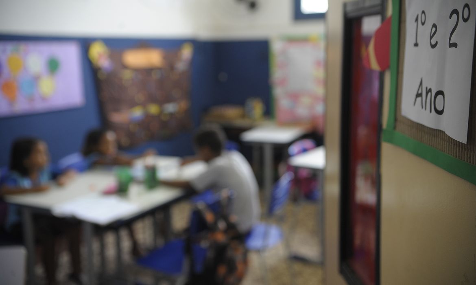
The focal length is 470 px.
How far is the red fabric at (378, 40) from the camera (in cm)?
129.7
